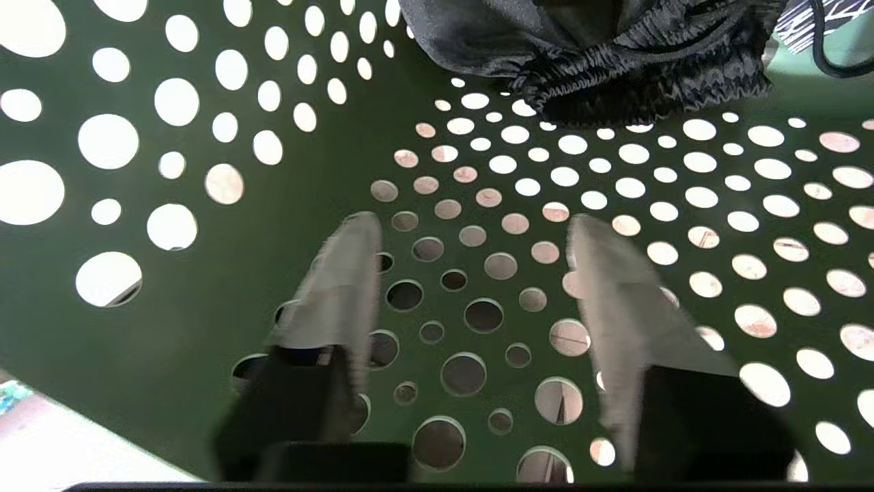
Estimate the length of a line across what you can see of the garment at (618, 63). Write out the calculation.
True size ~ 18.4 cm
Opposite edges: (438, 63), (761, 63)
Size in the image = 761 - 438 = 323 px
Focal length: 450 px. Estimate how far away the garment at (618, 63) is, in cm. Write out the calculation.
Distance from the camera = focal length * true size / size in the image = 450 * 18.4 / 323 = 25.6 cm
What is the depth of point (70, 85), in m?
0.144
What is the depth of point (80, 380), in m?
0.153
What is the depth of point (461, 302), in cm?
20.6
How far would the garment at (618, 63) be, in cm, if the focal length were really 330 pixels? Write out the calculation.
Distance from the camera = focal length * true size / size in the image = 330 * 18.4 / 323 = 18.8 cm
